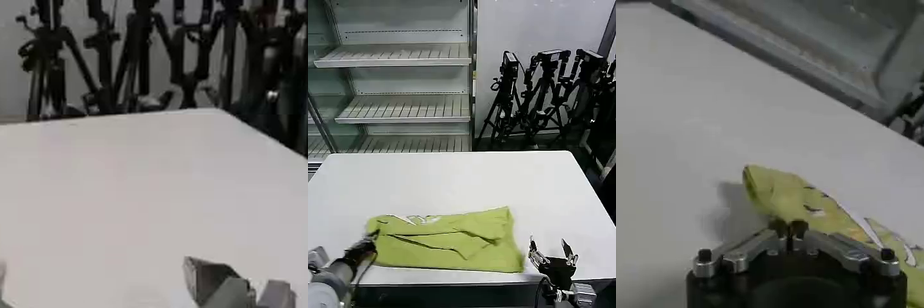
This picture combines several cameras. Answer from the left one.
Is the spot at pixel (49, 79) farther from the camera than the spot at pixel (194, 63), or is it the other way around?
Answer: The spot at pixel (194, 63).
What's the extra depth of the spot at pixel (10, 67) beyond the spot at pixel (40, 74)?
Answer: 0.39 metres.
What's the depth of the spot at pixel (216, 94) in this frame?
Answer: 1.52 metres.
